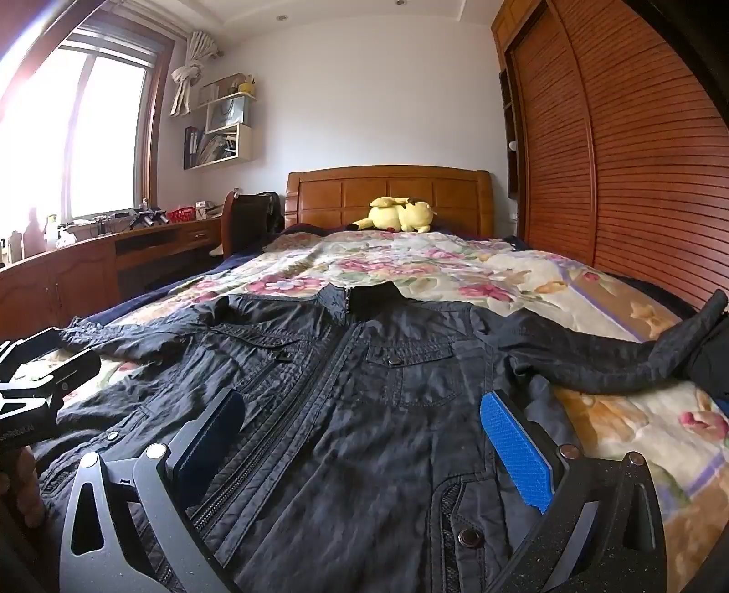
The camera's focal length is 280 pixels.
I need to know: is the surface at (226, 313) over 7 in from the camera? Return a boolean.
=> true
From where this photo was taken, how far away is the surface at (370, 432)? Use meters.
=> Close to 0.201 m.
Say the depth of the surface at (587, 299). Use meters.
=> It's 0.463 m away.
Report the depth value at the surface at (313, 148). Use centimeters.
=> Depth: 191.0 cm.
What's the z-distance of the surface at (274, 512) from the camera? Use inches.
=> Close to 5.2 in.
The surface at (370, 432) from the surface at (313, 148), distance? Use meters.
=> approx 2.201 m
